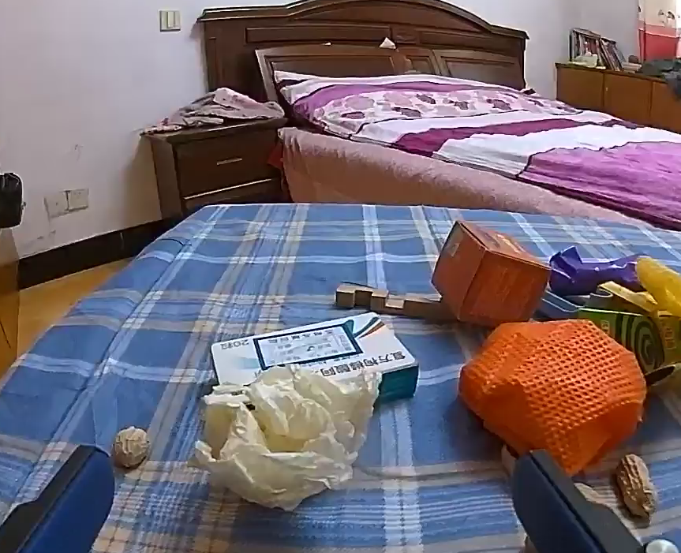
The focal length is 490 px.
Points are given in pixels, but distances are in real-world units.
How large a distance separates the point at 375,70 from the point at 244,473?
2302 mm

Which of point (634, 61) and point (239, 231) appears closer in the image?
point (239, 231)

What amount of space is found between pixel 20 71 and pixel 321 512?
195.2cm

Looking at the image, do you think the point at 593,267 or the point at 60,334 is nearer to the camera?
the point at 60,334

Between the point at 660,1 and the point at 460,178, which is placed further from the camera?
the point at 660,1

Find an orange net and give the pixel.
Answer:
(555, 395)

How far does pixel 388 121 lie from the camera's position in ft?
5.352

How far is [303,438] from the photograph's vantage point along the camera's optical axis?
0.516 ft

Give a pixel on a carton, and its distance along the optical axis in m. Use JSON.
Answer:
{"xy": [488, 274], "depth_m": 0.252}

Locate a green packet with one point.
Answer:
(626, 336)

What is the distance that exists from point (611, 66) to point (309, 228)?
11.657 ft

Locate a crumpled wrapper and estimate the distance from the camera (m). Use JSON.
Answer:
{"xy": [290, 435], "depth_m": 0.157}

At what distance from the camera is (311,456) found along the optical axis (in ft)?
0.444

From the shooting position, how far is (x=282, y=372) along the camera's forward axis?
17.7cm

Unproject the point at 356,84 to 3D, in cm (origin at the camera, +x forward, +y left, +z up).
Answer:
(193.4, -7.2, 80.9)

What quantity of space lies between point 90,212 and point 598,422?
198.2 centimetres

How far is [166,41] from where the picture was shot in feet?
5.640

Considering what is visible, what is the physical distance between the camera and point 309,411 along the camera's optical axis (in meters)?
0.161

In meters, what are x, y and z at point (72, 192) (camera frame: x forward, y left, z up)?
(1.701, 1.058, 0.351)

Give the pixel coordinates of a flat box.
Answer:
(314, 357)

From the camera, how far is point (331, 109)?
1760 mm

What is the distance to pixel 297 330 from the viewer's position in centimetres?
24.2

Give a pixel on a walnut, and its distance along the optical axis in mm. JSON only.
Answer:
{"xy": [130, 448], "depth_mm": 179}
